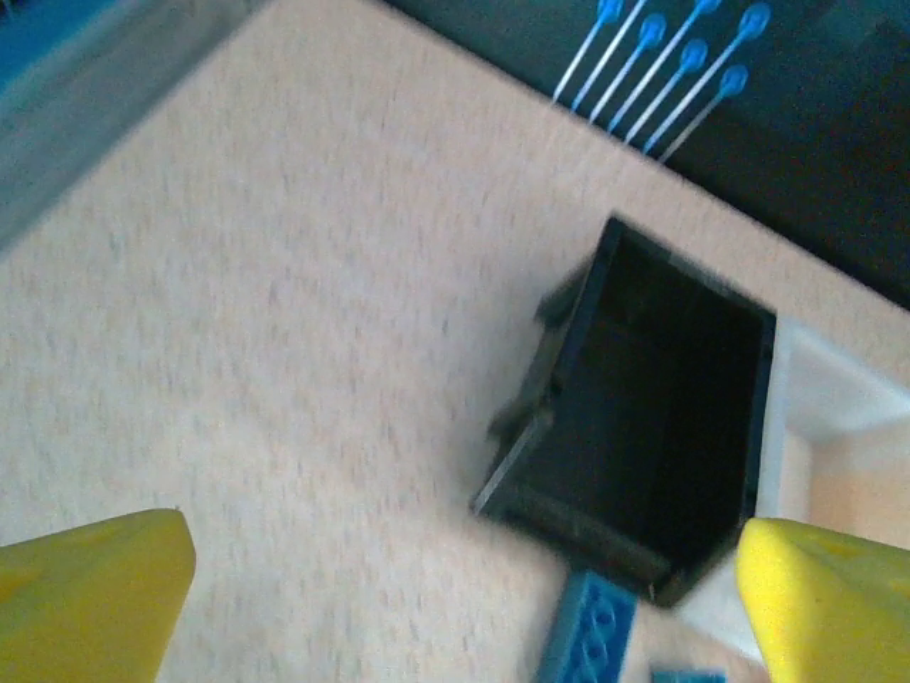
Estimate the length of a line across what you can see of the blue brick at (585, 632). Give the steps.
Physical size ≈ 3.8 cm
Endpoints: (553, 624), (627, 643)
Size in pixels = √((627 − 553)² + (643 − 624)²) = 76 px
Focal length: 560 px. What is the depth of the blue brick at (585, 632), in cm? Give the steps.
Distance = focal length × physical size ÷ size in pixels = 560 × 3.8 ÷ 76 = 28.0 cm
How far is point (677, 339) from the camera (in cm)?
36.9
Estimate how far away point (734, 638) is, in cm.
28.3
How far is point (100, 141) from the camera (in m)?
0.344
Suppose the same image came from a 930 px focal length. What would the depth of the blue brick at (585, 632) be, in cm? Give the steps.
Distance = focal length × physical size ÷ size in pixels = 930 × 3.8 ÷ 76 = 46.5 cm
